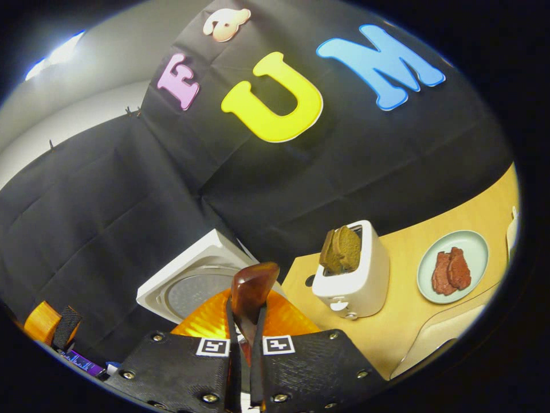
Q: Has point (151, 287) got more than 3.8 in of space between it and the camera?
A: Yes.
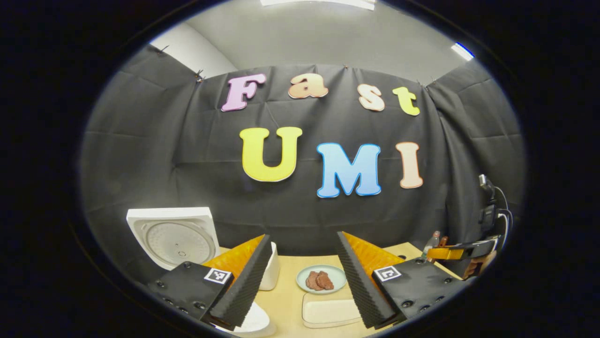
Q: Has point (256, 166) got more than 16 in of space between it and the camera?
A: Yes.
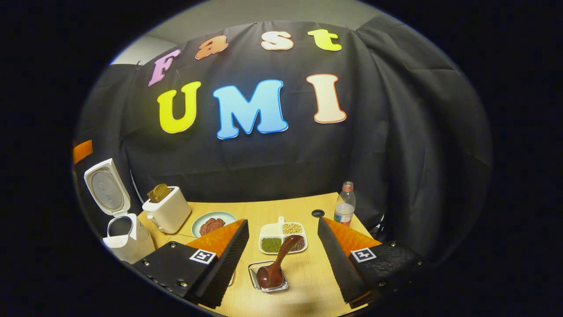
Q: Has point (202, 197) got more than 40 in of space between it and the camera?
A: No.
